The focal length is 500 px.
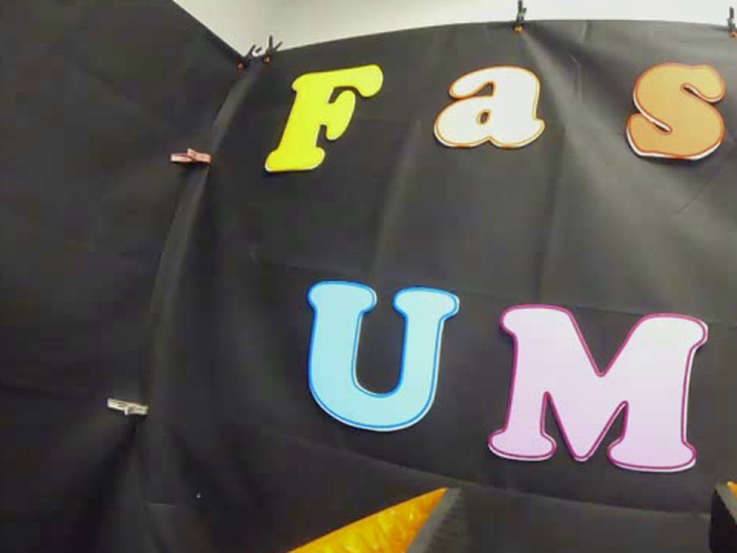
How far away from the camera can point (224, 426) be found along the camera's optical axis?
3.493 ft

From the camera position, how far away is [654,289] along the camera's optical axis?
28.95 inches

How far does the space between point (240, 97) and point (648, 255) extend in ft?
4.08

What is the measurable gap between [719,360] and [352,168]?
2.827ft

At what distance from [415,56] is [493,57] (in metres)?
0.21

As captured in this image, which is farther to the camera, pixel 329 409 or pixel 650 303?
pixel 329 409

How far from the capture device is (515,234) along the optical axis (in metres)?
0.88

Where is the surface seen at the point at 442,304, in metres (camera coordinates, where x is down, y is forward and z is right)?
(0.058, 0.903, 0.134)

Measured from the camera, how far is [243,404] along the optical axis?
1.05 m

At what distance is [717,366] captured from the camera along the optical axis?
0.65m

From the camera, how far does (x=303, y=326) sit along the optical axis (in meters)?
1.03

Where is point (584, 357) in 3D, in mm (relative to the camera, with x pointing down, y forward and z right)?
(155, 760, 348)

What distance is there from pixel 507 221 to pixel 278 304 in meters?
0.52

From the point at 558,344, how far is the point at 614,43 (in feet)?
2.56

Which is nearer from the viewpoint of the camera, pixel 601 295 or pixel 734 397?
pixel 734 397

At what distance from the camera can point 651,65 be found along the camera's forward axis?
862 mm

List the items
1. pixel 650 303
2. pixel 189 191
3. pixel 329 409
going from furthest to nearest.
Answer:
pixel 189 191 → pixel 329 409 → pixel 650 303

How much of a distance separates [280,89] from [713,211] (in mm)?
1162

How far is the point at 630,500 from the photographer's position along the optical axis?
25.76 inches

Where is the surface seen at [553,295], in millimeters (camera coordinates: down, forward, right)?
(38, 816, 314)

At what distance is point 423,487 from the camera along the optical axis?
0.83m

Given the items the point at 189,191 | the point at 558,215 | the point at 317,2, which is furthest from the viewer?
the point at 317,2

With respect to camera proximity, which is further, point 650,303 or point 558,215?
point 558,215
